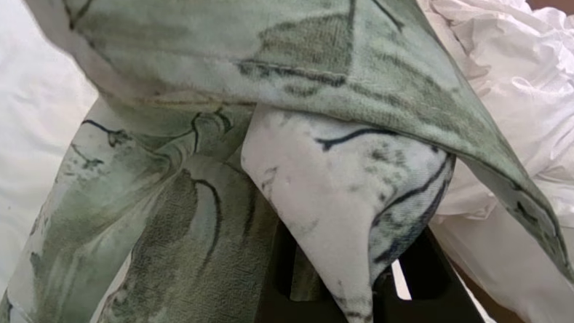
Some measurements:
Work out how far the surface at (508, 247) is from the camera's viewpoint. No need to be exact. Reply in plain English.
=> The camera sees the surface at (508, 247) at a depth of 98 centimeters.
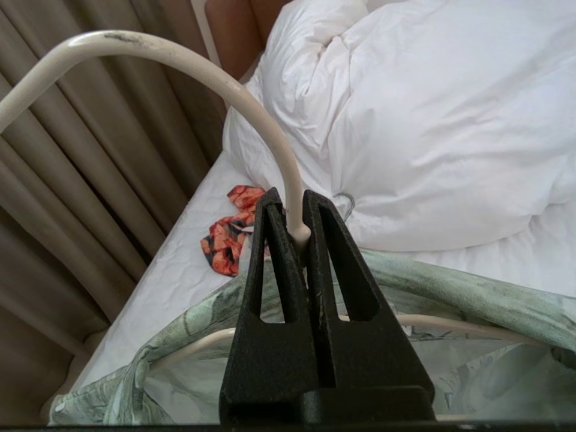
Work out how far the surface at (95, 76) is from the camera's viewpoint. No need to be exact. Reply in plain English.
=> The camera sees the surface at (95, 76) at a depth of 159 centimeters.
